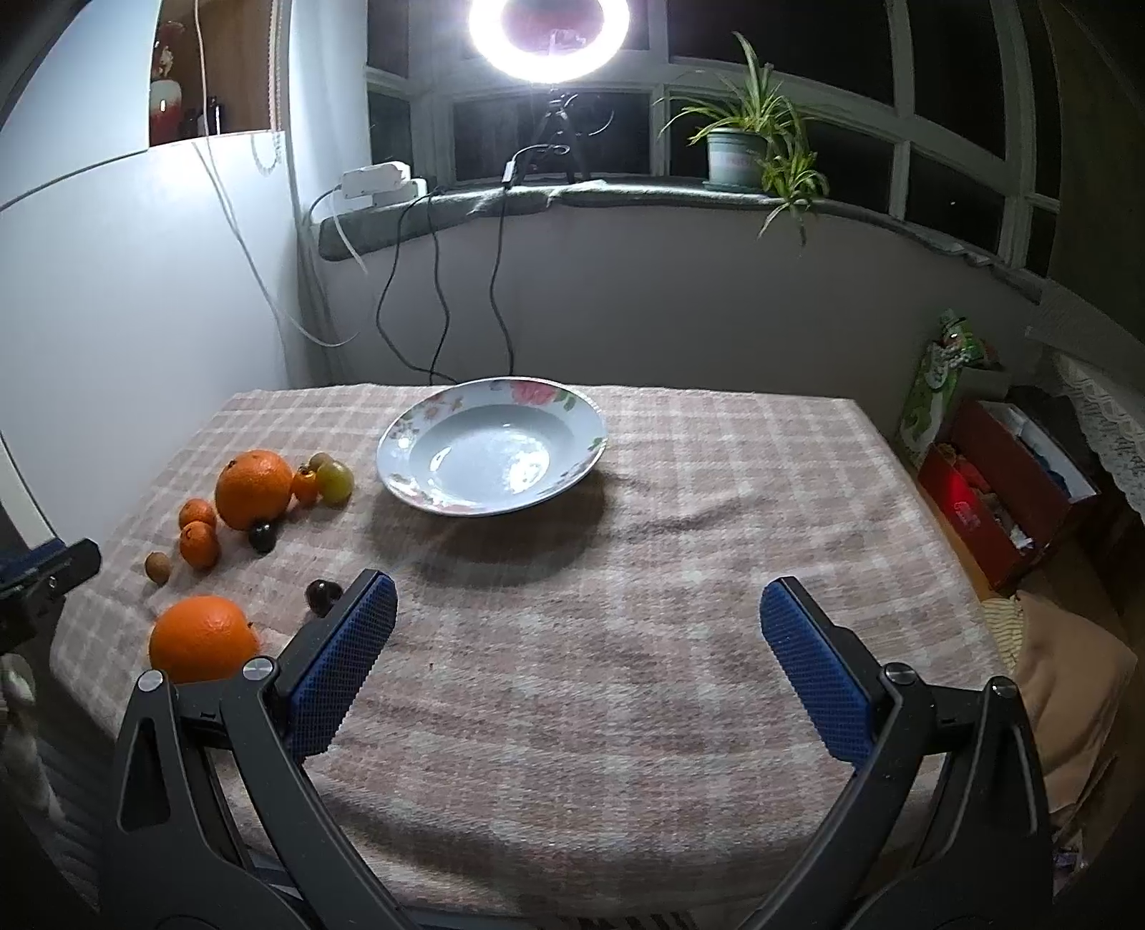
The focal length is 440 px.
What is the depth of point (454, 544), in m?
0.298
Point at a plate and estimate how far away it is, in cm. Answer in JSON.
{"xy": [486, 447], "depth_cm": 37.8}
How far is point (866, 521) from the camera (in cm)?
29.8
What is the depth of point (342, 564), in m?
0.280
